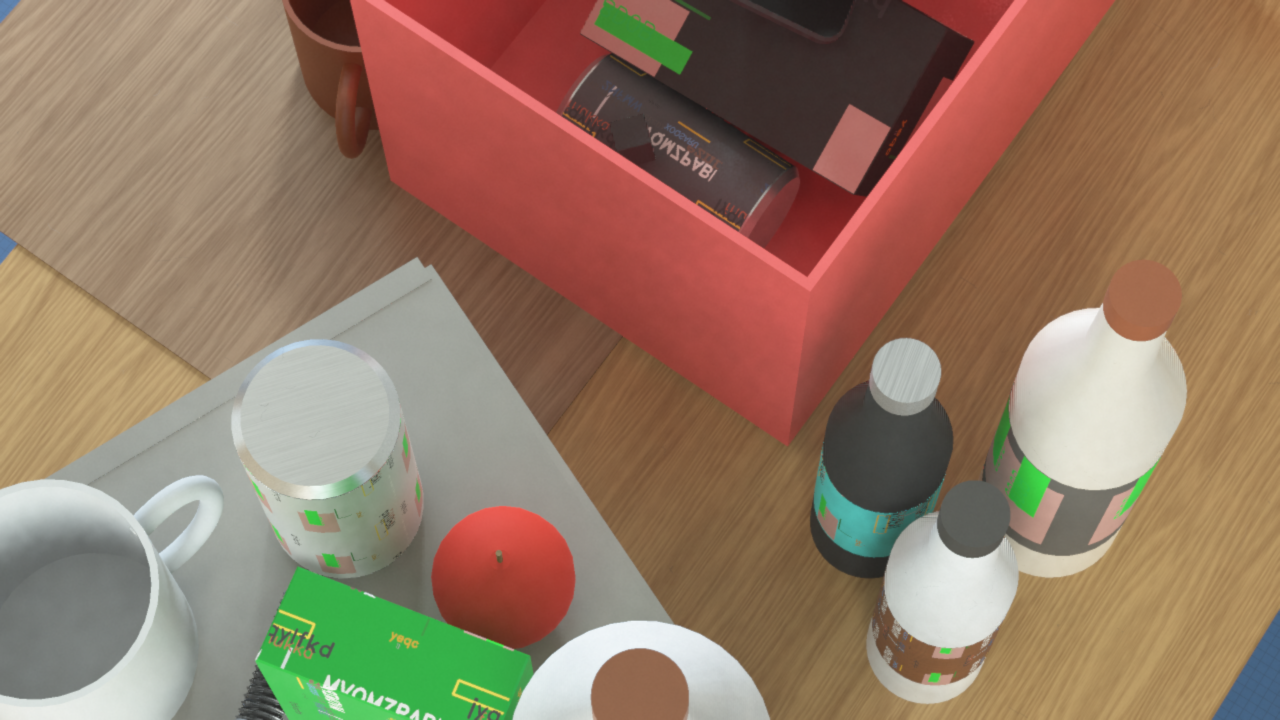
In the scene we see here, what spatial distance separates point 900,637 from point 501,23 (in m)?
0.410

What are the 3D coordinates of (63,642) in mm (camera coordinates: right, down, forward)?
(-243, 119, 1151)

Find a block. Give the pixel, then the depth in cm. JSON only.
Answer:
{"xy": [633, 139], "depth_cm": 138.5}

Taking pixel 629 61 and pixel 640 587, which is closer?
pixel 640 587

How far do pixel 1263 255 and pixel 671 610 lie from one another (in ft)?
1.221

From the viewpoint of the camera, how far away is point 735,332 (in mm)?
1323

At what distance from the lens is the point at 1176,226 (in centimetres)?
146.4

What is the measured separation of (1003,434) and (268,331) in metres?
0.402

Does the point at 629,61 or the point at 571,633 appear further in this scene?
the point at 629,61

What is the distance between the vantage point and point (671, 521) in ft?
4.623

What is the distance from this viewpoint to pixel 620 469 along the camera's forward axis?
141.9 centimetres

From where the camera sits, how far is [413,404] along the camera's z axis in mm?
1191

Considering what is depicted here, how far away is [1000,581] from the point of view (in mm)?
1230

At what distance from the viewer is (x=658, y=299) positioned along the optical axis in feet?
4.446

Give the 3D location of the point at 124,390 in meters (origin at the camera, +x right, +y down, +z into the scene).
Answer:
(-0.271, 0.016, 1.435)

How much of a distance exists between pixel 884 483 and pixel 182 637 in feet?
1.108

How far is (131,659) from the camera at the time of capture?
3.450ft
